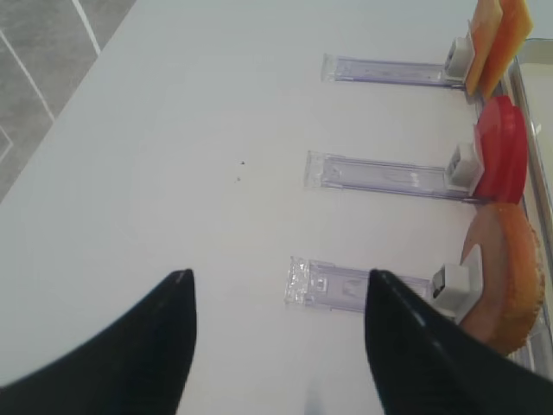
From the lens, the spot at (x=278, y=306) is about 12.9 in away.
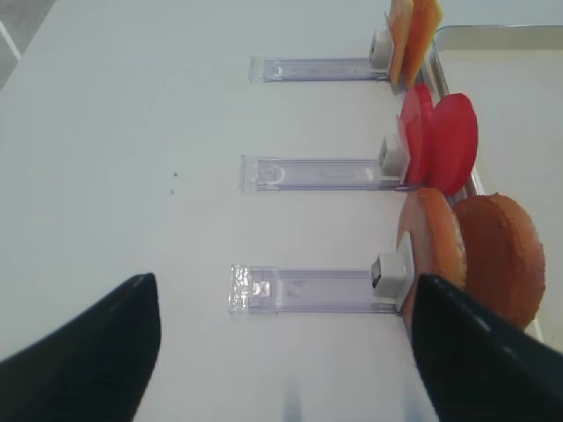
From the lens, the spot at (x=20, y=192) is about 15.8 in away.
